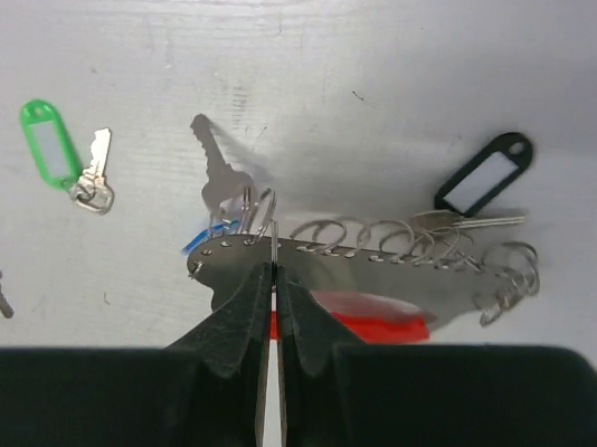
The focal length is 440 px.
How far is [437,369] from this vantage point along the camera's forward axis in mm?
33

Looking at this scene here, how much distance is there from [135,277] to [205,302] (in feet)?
0.152

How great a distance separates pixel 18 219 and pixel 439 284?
0.248 m

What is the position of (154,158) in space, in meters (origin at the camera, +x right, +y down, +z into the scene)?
(-0.075, -0.034, 0.227)

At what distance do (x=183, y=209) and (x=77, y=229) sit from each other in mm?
75

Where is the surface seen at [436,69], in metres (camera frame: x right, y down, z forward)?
(0.057, -0.063, 0.182)

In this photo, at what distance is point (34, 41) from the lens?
0.207 metres

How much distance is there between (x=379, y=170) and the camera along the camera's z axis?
0.208m

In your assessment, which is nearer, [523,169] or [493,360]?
[493,360]

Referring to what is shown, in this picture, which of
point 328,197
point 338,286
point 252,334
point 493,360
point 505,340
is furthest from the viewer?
point 505,340

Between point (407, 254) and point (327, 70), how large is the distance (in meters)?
0.089

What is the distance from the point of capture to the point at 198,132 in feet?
0.706

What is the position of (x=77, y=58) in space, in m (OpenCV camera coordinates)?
(-0.107, -0.080, 0.207)

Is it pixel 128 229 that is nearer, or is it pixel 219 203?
pixel 219 203

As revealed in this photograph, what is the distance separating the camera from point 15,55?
213 millimetres

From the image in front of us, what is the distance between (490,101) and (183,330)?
0.220m

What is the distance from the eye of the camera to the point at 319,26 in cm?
18.2

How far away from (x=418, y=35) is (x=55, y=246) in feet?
0.786

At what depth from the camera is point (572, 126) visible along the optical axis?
0.183 m

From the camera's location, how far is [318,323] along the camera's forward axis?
0.092 meters

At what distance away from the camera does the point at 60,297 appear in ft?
0.960

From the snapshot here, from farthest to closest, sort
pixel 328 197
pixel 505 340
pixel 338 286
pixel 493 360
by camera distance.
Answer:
pixel 505 340, pixel 328 197, pixel 338 286, pixel 493 360

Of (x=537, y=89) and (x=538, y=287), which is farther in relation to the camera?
(x=538, y=287)
